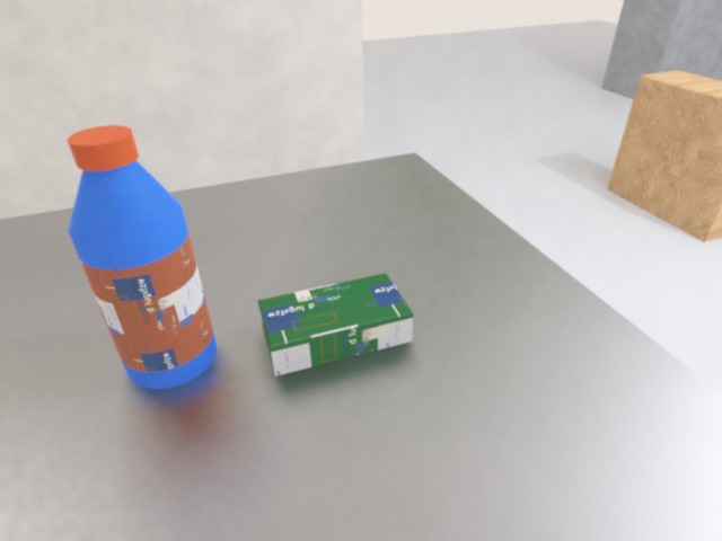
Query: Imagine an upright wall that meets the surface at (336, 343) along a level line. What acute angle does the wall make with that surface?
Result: 0°
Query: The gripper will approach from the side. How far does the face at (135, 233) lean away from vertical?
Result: 28°
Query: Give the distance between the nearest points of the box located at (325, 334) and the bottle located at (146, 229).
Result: 3.3 centimeters
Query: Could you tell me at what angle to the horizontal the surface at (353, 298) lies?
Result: 0°
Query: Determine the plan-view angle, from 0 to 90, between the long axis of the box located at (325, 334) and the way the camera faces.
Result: 72°
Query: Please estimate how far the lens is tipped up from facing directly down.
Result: 55°
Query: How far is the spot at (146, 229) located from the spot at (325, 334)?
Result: 12.2 centimeters
